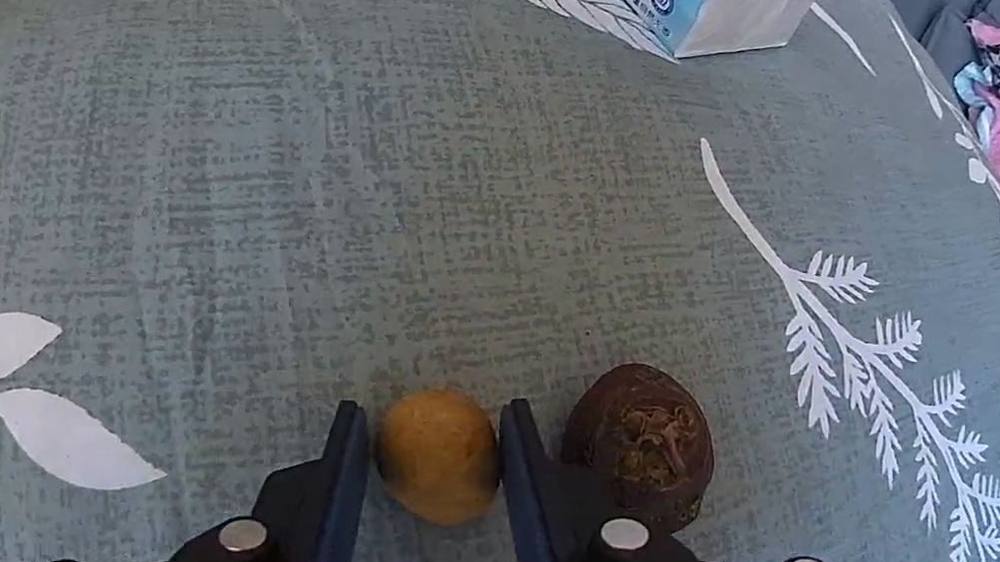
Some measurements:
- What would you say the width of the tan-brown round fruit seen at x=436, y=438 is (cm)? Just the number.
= 2.3
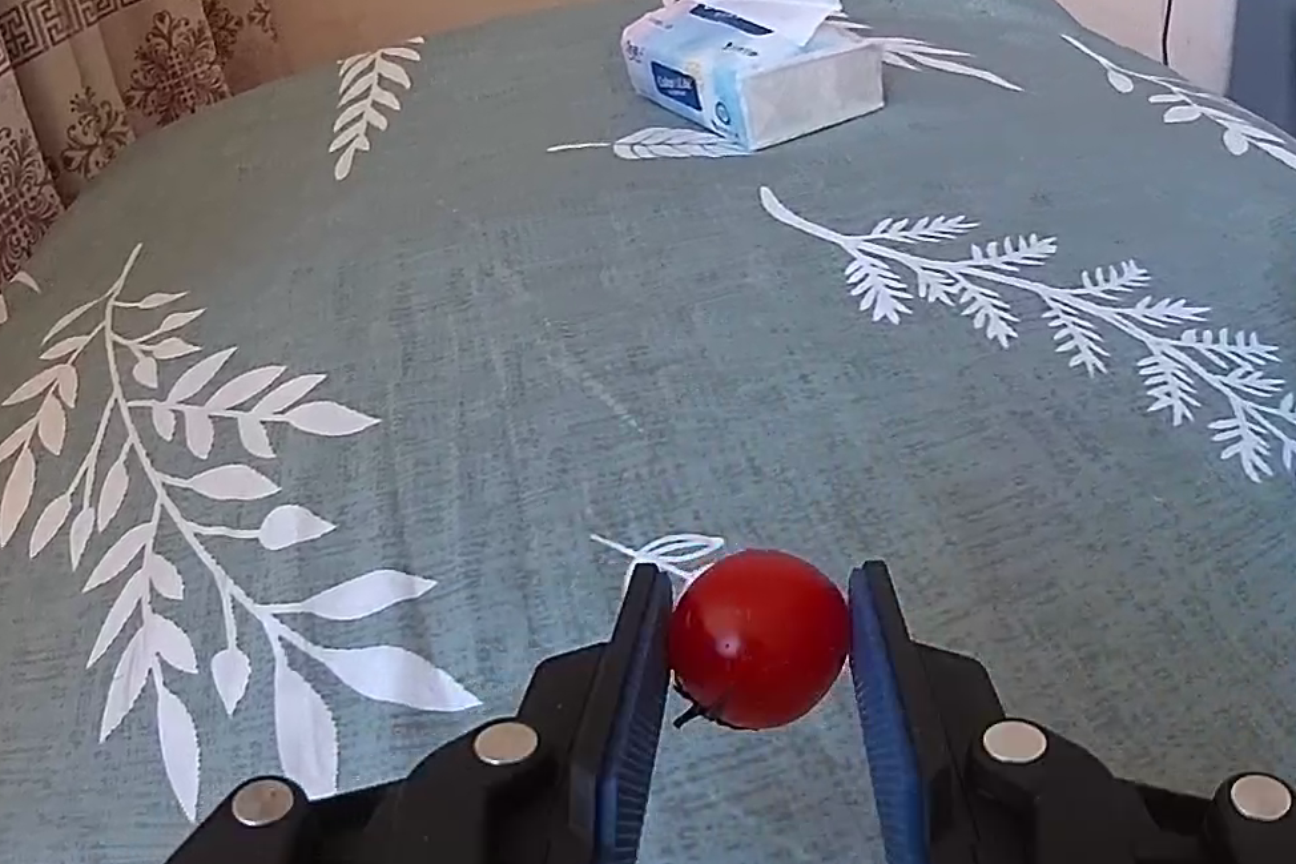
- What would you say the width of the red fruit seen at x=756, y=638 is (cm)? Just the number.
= 2.5
